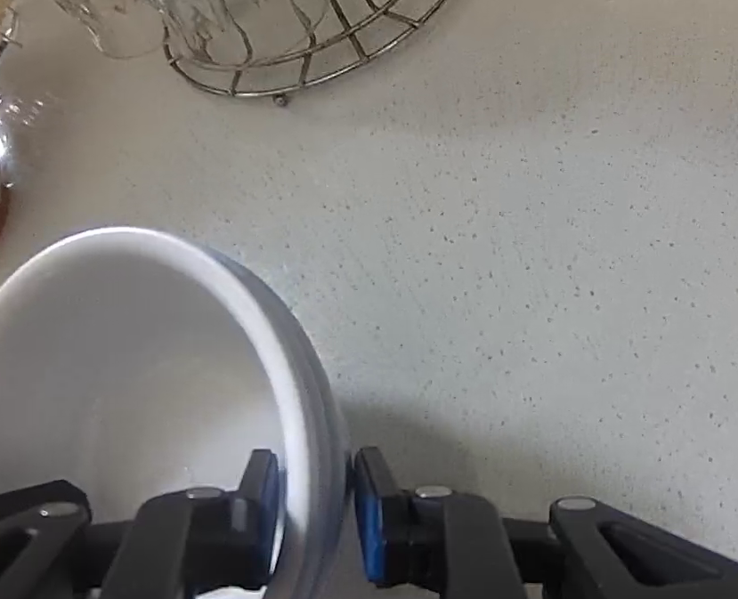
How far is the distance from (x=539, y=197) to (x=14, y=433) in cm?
17.9

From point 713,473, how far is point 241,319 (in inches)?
5.46

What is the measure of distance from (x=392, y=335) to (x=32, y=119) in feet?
0.91

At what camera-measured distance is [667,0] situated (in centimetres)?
22.2

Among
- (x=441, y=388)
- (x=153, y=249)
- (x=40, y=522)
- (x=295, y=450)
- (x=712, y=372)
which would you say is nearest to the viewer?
(x=40, y=522)

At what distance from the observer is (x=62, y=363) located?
0.537 ft

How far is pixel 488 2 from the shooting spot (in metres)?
0.25

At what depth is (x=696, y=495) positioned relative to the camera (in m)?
0.17

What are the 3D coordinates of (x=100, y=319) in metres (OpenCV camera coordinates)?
(-0.069, 0.005, 0.160)

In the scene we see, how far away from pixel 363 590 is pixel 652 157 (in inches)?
6.62

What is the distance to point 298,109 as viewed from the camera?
269 millimetres

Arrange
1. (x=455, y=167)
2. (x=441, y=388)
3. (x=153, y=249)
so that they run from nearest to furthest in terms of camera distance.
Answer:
1. (x=153, y=249)
2. (x=441, y=388)
3. (x=455, y=167)

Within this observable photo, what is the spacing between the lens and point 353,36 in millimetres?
260

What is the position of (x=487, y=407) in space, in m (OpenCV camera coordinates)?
(0.036, 0.033, 0.197)

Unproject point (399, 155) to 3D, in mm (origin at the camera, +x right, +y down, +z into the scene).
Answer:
(12, -54, 242)

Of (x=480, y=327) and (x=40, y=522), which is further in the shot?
(x=480, y=327)

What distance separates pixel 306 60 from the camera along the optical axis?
0.872 ft

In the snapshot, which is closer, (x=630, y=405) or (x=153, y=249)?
(x=153, y=249)

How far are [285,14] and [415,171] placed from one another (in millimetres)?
106

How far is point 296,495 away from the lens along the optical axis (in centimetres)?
10.8

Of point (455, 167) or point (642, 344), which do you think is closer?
point (642, 344)

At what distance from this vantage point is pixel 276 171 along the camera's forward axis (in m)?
0.26

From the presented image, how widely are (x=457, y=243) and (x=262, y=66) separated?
0.13 meters
